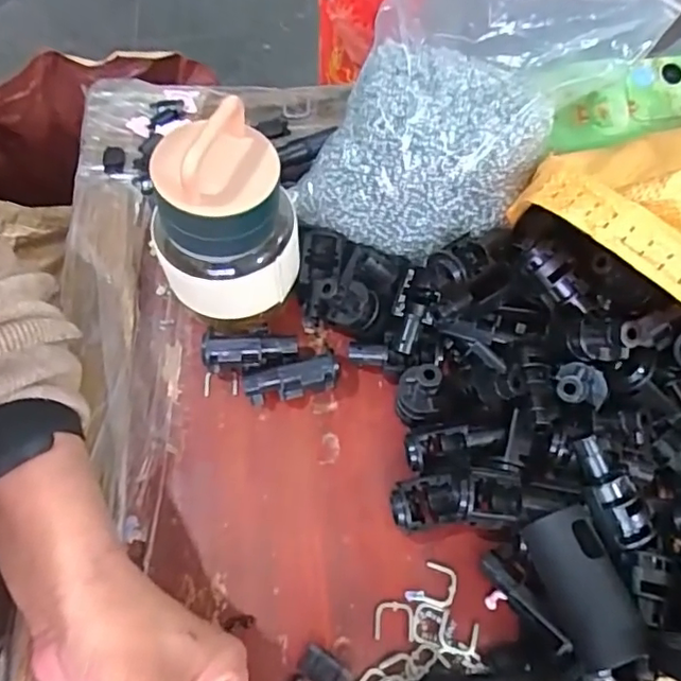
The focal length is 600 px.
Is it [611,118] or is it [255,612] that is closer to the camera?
[255,612]

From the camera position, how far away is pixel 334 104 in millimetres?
415

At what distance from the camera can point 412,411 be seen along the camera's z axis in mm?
325

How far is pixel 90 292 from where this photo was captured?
367 mm

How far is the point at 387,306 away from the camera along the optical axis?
1.148 feet

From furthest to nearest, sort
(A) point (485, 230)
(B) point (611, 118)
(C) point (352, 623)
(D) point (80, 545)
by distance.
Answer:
(B) point (611, 118) > (A) point (485, 230) > (C) point (352, 623) > (D) point (80, 545)

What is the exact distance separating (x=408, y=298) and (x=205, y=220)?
0.130 m

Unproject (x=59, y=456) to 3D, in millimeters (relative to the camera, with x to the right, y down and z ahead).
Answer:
(-124, 51, 272)

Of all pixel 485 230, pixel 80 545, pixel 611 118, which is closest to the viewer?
pixel 80 545

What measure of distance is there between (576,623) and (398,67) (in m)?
0.297

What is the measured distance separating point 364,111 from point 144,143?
0.167 metres

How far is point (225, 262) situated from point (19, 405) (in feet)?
0.372

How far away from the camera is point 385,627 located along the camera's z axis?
0.304m

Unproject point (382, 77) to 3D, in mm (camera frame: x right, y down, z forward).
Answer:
(24, -151, 334)

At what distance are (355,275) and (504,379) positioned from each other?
0.104 metres

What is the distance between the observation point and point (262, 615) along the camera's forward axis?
12.08 inches

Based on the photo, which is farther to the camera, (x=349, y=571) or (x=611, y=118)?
(x=611, y=118)

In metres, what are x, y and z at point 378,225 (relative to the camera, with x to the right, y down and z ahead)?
(0.022, -0.068, 0.345)

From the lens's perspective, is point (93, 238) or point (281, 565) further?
point (93, 238)

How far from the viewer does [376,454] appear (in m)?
0.341

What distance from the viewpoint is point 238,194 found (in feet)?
0.912

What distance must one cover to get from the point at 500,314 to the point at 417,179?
94 mm

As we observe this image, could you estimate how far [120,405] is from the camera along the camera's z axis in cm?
33.7
